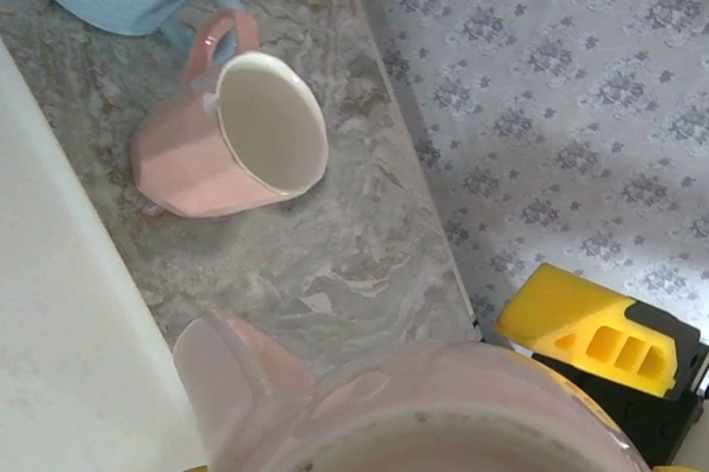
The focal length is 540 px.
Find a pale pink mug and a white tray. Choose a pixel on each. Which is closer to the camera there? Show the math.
Pale pink mug: at (240, 122), depth ≈ 34.6 cm
White tray: at (91, 407), depth ≈ 31.1 cm
Compare the depths: 31.1 < 34.6
Closer to the camera: white tray
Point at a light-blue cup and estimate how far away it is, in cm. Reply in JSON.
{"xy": [123, 2], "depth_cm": 32.0}
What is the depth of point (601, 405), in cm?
20.7
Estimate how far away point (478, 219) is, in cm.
73.0
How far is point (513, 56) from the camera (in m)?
0.614
